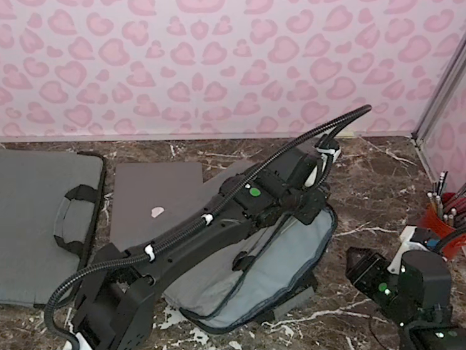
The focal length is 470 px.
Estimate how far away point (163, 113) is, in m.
1.23
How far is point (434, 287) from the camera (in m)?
0.63
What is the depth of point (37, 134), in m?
1.27
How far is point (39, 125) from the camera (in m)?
1.25
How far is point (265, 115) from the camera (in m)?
1.23
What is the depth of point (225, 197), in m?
0.65
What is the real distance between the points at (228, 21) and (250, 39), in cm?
7.0
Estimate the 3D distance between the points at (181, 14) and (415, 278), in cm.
69.3
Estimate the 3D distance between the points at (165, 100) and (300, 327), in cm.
62.1
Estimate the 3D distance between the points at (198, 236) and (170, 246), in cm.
4.6
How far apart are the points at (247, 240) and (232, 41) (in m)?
0.56
